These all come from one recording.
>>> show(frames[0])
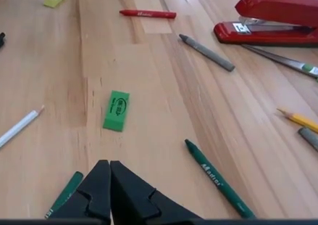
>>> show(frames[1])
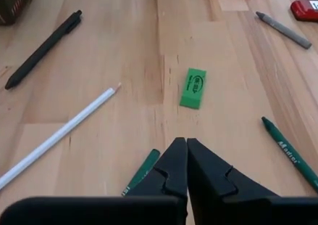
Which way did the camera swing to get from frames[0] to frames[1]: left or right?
left
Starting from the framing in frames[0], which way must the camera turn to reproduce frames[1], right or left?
left
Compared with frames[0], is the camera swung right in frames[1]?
no
